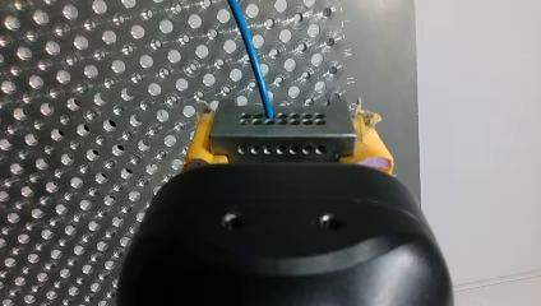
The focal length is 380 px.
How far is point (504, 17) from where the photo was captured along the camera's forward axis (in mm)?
279

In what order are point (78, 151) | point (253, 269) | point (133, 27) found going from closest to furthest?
point (253, 269), point (133, 27), point (78, 151)

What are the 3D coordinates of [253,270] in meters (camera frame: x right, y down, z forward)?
(-0.003, 0.019, 0.064)

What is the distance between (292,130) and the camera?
12.9 cm

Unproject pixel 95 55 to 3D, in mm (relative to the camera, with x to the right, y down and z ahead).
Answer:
(-123, -71, 269)

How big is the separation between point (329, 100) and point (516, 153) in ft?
0.554

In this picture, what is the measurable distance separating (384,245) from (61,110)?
0.920 feet

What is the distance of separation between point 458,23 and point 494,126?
0.091 metres

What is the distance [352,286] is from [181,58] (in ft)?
0.792

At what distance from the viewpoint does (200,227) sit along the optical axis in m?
0.071

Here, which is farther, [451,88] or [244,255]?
[451,88]

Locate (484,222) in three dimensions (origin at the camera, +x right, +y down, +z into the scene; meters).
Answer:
(0.192, 0.059, 0.344)

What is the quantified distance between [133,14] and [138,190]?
0.134 metres

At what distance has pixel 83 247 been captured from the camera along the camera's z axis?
326 millimetres

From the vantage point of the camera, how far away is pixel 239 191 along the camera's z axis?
3.10 inches

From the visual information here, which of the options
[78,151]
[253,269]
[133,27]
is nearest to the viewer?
[253,269]

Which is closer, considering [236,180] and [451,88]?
[236,180]

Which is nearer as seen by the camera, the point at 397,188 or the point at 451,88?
the point at 397,188

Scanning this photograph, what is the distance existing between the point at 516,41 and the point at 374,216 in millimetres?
288

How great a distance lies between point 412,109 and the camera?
0.973 ft

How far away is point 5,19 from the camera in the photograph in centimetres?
25.7

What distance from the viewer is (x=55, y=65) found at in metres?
0.270

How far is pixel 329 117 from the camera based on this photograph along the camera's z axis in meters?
0.134
